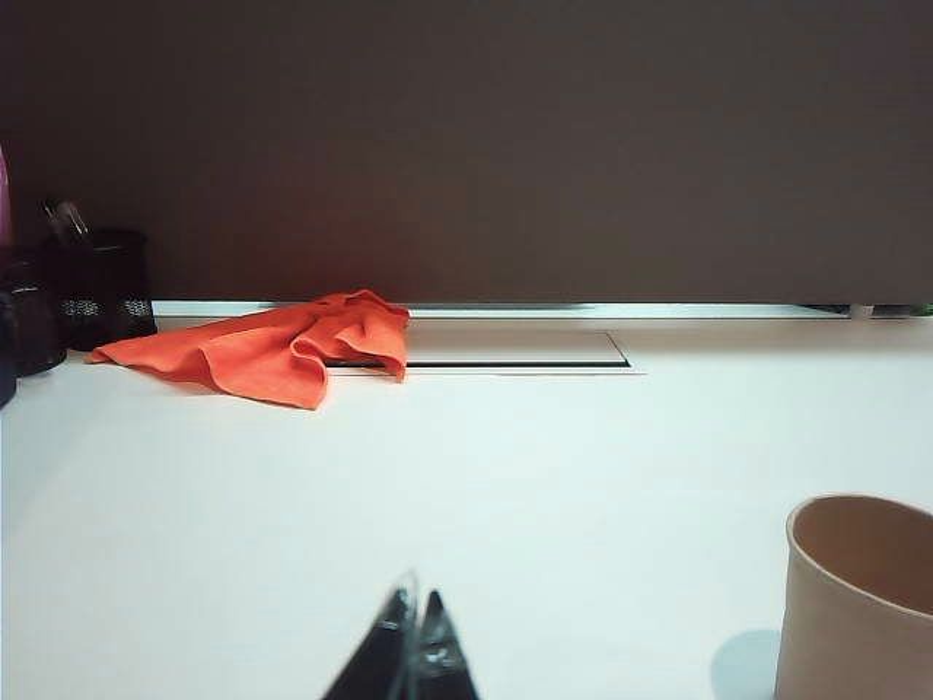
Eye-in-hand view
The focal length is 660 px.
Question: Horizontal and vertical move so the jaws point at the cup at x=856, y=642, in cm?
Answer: right: 14 cm and down: 12 cm

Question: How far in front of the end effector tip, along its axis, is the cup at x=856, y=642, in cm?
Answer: 9 cm

